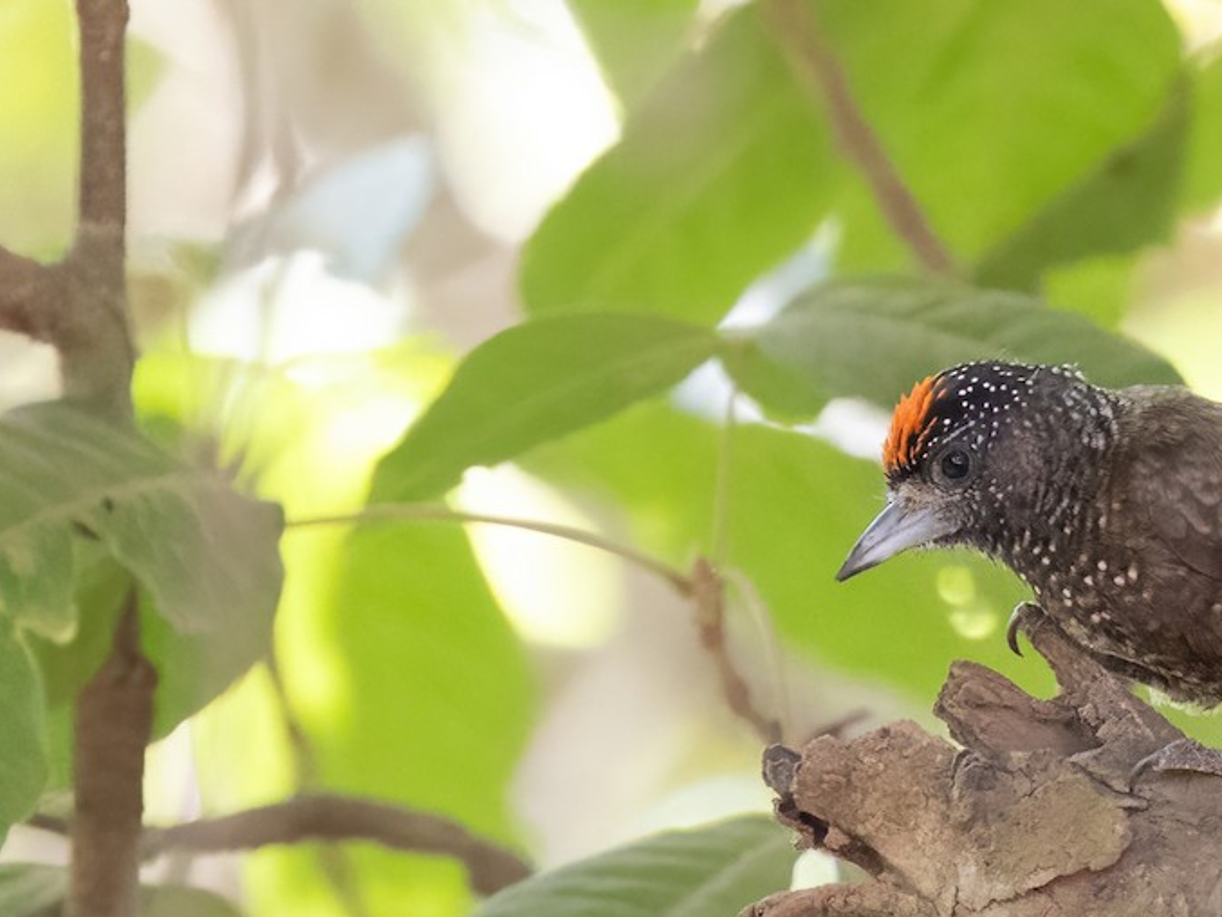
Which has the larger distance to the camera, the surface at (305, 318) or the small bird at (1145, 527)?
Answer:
The surface at (305, 318) sits farther back.
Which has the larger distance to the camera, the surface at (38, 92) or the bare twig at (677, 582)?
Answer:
The surface at (38, 92) sits farther back.
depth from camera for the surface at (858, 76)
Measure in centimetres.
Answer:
Estimated at 43.1 centimetres.
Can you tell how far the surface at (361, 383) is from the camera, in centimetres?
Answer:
Estimated at 44.5 centimetres.
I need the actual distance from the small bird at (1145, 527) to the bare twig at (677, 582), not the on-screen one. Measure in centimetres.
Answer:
I get 6.6 centimetres.
